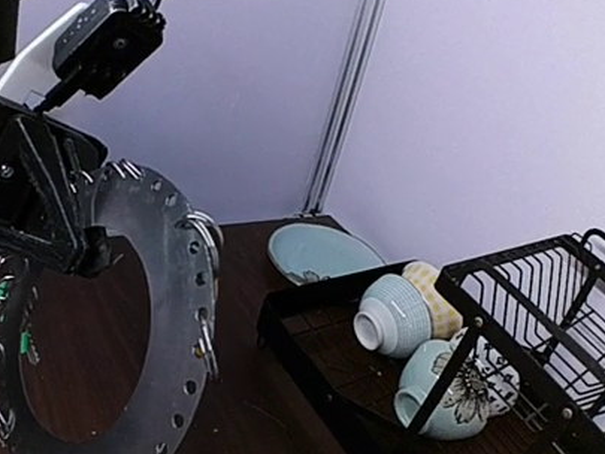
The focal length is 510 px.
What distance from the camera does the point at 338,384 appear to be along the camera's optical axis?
0.59 metres

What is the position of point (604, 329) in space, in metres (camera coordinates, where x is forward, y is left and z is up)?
(0.519, -0.358, -0.110)

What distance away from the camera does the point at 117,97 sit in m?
0.68

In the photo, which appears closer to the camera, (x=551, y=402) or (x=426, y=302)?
(x=551, y=402)

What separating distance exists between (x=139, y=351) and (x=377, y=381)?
0.29 metres

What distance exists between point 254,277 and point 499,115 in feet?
1.38

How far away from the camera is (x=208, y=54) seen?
729 mm

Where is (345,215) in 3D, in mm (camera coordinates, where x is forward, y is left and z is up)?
(948, -81, 21)

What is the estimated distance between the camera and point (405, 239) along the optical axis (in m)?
0.83

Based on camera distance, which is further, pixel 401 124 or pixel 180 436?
pixel 401 124

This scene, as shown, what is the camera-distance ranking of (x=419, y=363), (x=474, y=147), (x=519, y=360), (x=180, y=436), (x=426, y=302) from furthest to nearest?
(x=474, y=147) > (x=426, y=302) > (x=419, y=363) > (x=519, y=360) > (x=180, y=436)

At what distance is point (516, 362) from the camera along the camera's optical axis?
331 mm

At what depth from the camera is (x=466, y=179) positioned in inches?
28.41

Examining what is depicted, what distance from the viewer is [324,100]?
0.90m

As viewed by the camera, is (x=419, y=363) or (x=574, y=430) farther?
(x=419, y=363)

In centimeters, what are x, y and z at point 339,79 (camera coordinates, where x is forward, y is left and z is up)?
(89.5, -7.1, 26.6)

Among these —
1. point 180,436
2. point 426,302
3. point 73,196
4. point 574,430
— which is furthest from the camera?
point 426,302

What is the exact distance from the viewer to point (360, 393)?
58.2 centimetres

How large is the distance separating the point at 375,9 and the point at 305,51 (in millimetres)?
146

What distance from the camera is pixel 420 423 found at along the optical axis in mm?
407

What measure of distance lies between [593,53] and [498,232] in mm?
279

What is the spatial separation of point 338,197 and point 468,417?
0.55 meters

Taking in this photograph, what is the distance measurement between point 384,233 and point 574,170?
1.190 ft
